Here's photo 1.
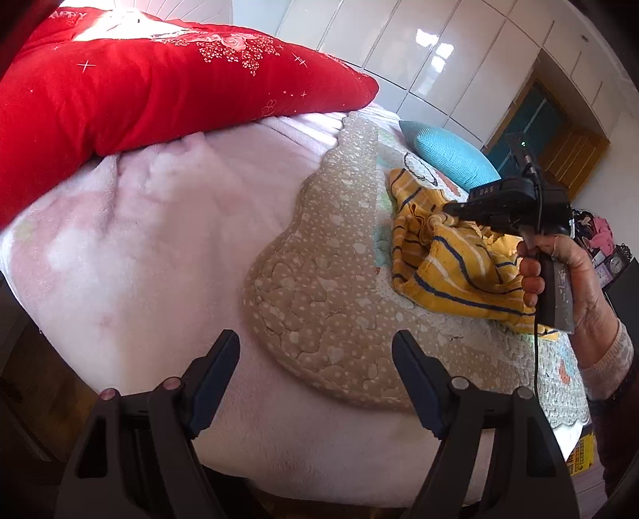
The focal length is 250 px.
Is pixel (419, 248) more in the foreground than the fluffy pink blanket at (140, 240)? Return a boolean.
False
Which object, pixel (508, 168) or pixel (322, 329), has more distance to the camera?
pixel (508, 168)
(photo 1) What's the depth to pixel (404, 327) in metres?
0.198
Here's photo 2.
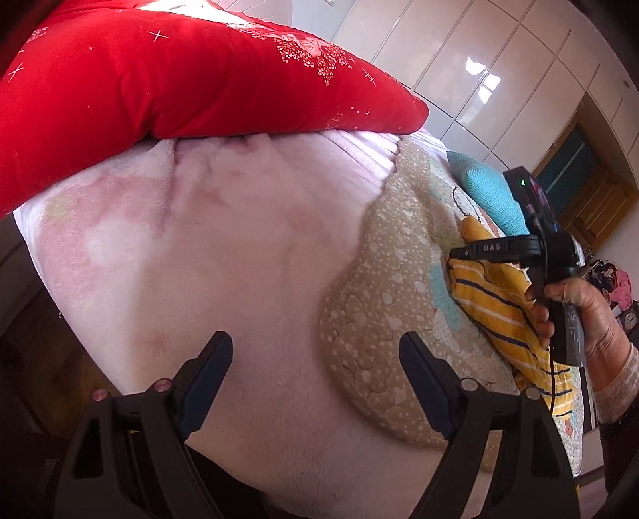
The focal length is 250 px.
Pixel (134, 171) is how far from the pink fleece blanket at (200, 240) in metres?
0.098
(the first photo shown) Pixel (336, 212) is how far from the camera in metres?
0.269
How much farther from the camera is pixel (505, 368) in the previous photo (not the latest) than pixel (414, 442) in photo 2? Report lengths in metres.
0.094
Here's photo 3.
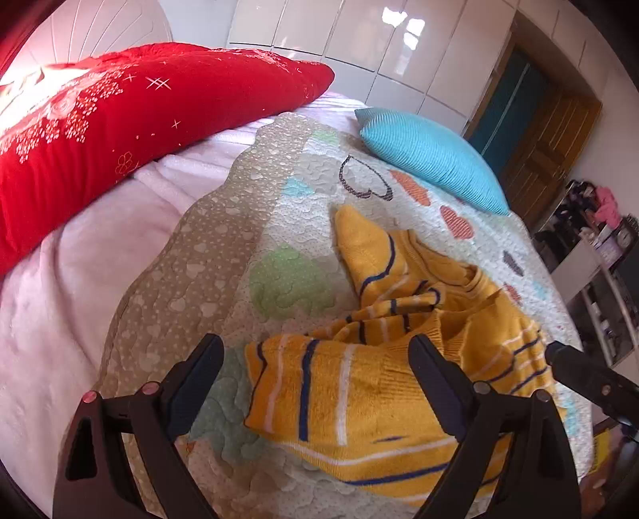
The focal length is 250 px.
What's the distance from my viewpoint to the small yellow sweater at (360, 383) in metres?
0.126
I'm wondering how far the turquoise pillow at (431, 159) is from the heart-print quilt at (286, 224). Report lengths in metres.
0.378
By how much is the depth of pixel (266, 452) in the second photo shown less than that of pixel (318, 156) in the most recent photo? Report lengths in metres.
0.327
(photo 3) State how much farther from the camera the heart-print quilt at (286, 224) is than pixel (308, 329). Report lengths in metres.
0.077
